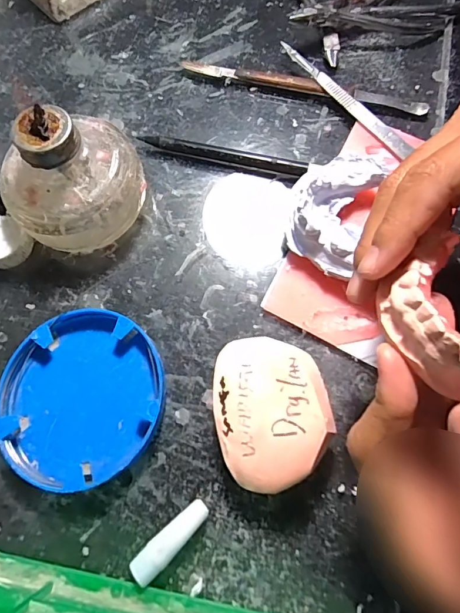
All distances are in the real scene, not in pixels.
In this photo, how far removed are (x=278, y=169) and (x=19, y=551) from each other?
0.765 feet

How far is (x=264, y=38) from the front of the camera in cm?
29.2

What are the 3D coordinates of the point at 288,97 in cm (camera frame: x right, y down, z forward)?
(4.1, -14.8, 27.5)

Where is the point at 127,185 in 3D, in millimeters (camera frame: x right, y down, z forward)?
(-56, -68, 222)

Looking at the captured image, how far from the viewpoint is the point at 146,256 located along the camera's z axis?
252mm

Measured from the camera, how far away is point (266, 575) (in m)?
0.218

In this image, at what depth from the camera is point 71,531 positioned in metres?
0.220

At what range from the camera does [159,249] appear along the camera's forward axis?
25.3 cm

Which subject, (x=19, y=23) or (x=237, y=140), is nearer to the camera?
(x=237, y=140)

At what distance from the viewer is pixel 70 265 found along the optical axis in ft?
0.821

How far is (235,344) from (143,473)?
0.074m

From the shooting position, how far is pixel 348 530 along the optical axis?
21.9 cm

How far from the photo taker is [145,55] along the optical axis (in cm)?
29.0

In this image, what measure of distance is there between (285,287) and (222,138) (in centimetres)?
11.2

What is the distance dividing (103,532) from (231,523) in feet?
0.191

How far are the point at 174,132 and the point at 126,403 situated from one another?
0.565 feet

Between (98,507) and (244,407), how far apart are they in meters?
0.083

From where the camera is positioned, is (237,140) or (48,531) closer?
(48,531)

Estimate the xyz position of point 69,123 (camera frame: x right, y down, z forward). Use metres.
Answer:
(-0.078, -0.089, 0.188)

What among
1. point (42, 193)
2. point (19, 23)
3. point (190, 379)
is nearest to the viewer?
point (42, 193)

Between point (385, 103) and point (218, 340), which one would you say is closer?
point (218, 340)

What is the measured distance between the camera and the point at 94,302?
0.244 metres

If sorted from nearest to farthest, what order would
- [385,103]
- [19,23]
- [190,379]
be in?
[190,379], [385,103], [19,23]
